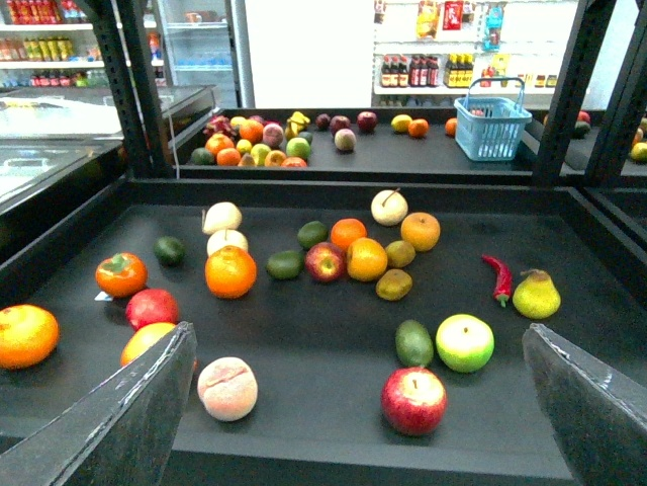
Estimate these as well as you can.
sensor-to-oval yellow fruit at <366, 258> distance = 78.9 centimetres.
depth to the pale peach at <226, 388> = 51.0 centimetres.
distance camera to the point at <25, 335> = 59.8 centimetres.
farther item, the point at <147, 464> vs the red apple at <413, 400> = The red apple at <413, 400>.
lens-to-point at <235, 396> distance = 50.9 centimetres.
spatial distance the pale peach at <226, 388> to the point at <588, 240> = 84.6 centimetres.
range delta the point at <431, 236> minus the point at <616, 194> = -15.0 centimetres.
